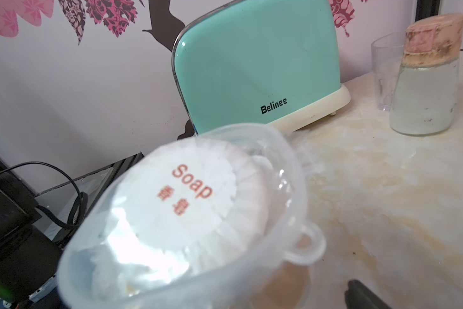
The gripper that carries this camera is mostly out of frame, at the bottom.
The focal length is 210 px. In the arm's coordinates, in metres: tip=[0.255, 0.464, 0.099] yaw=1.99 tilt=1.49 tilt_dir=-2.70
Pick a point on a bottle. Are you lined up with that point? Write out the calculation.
Bottle: pixel (427, 81)
Where the gripper would land if lowered vertically: (245, 295)
Error right in the picture: about 0.208 m
Error up in the picture: about 0.197 m
Picture right, in the arm's axes = (cos(yaw), sin(yaw)) = (cos(1.99), sin(1.99)) = (-0.407, 0.913)
Picture up, in the arm's axes = (-sin(yaw), cos(yaw)) = (-0.913, -0.407)
Move = error right * picture right + error up * picture up = 0.208 * (-0.407, 0.913) + 0.197 * (-0.913, -0.407) = (-0.265, 0.110) m
Goal = tip + move = (0.255, 0.464) + (-0.265, 0.110) = (-0.010, 0.574) m
Length of the move = sqrt((-0.265)^2 + 0.110^2) = 0.287 m
Lined up (within 0.02 m)? 0.287 >= 0.02, so no
